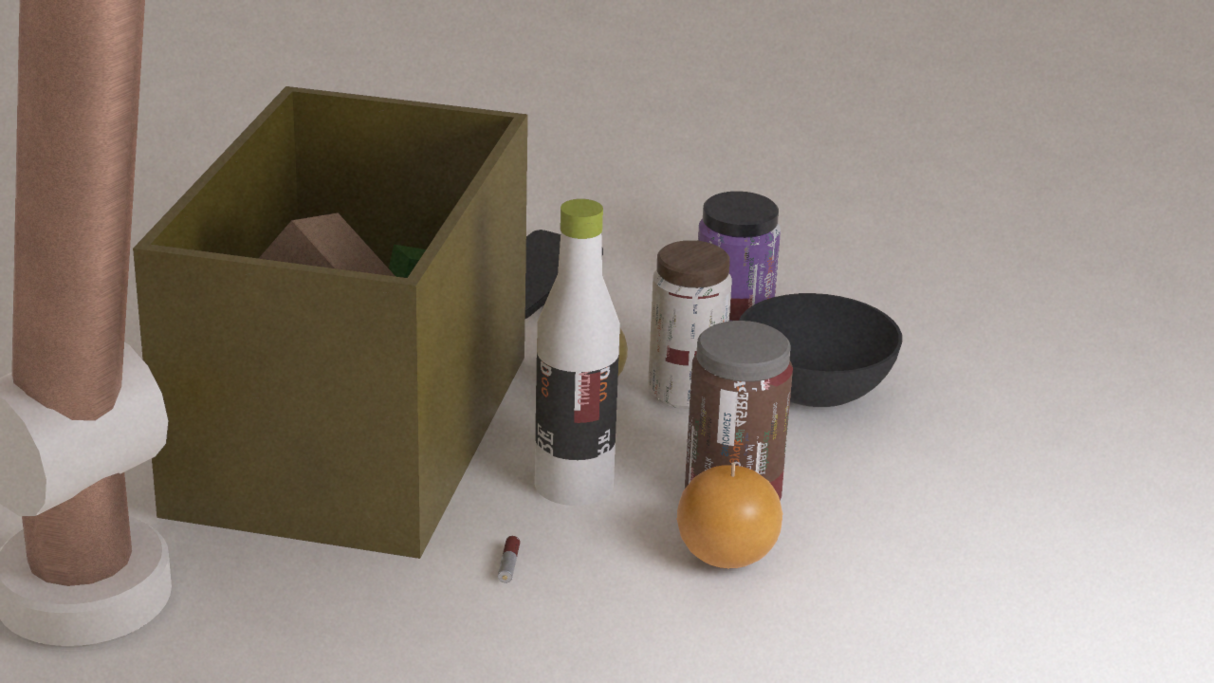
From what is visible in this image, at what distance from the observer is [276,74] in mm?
2267

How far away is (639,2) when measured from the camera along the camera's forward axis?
2.500 meters

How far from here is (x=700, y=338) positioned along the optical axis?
59.29 inches

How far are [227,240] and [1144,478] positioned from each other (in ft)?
2.376

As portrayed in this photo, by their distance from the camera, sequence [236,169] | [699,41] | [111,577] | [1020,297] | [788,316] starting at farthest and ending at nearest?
[699,41]
[1020,297]
[788,316]
[236,169]
[111,577]

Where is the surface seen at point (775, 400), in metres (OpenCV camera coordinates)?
(0.121, 0.043, 1.494)

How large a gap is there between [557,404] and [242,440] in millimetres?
226

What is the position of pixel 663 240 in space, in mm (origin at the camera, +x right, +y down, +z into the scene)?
(53, -94, 1943)

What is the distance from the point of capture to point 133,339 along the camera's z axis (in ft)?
5.740

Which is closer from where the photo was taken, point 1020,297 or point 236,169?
point 236,169

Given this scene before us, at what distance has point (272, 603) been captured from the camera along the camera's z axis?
1.434 metres

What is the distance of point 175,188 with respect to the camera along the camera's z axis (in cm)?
200.8

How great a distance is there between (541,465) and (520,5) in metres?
1.052

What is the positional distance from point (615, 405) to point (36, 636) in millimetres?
439

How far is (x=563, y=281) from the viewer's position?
1481 mm

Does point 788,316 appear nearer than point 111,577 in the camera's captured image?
No

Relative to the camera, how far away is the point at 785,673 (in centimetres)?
138.5

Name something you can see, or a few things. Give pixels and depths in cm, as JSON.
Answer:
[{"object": "battery", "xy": [508, 559], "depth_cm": 147.1}]
